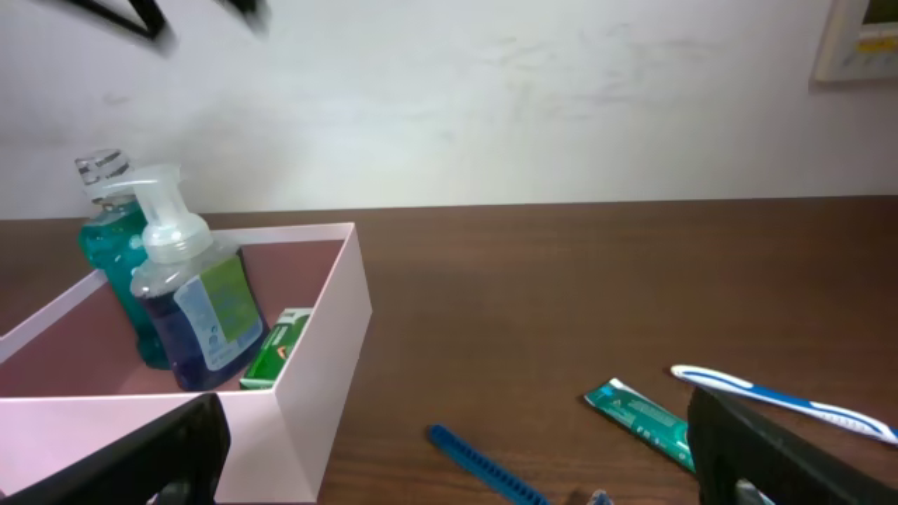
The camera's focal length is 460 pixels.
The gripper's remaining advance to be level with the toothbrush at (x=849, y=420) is 14 cm.
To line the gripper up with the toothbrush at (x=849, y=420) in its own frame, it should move 25 cm to the right and 14 cm down.
